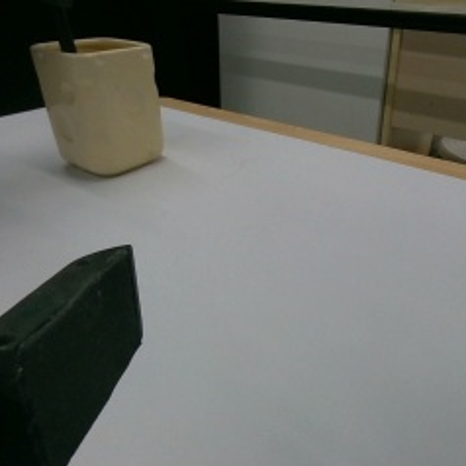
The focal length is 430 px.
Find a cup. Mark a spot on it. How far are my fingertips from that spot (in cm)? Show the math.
Where the fingertips would meet: pixel (330, 259), depth ≈ 11.2 cm
Cup: pixel (96, 83), depth ≈ 35.1 cm
Ahead = object depth − fingertip depth = 35.1 − 11.2 = 23.9 cm
Right of the fingertips ≈ -17.5 cm
Down from the fingertips ≈ -13.2 cm
Total distance = √(ahead² + right² + down²) = √(23.9² + (-17.5)² + (-13.2)²) = 32.4 cm
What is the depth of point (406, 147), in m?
1.74
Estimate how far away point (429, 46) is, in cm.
135.4
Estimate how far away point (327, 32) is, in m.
1.49
